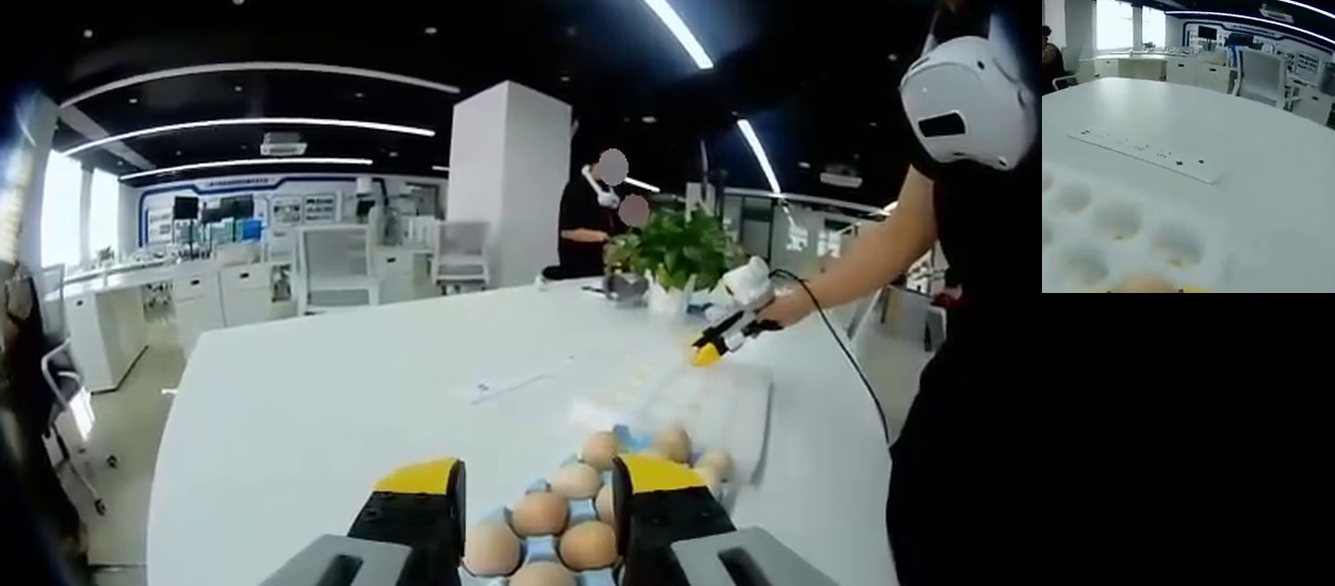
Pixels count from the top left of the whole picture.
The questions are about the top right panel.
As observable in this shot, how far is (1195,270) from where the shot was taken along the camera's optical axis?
12.7 centimetres

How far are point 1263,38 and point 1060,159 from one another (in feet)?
26.603

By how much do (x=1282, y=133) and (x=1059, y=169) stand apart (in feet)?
1.575

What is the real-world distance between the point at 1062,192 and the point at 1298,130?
1.940 feet

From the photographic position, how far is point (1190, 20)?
6.847 metres

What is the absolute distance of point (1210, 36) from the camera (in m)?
5.191

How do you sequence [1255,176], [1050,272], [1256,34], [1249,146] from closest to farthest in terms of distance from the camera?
[1050,272] < [1255,176] < [1249,146] < [1256,34]

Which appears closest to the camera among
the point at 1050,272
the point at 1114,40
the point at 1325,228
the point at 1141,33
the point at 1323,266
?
the point at 1050,272

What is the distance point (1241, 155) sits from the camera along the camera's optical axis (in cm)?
35.6

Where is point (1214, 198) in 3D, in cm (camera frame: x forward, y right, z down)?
(24.6, 3.1, 5.9)

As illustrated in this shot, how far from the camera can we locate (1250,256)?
0.175m

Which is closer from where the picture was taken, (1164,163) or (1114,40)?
(1164,163)

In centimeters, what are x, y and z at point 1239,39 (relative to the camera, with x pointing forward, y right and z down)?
(485.3, 136.2, -271.0)

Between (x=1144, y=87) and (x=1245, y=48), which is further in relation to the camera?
(x=1245, y=48)

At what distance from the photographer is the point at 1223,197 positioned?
250 millimetres

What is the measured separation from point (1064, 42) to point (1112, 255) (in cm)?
426.9

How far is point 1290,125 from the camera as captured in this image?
589 mm

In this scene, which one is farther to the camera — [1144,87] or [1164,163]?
[1144,87]

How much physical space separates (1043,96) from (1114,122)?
47.7 cm

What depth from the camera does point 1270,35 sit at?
653.0 cm

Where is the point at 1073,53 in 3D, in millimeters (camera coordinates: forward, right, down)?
(1865, -1110, -1028)

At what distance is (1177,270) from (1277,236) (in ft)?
0.421

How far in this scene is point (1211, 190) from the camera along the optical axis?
10.13 inches
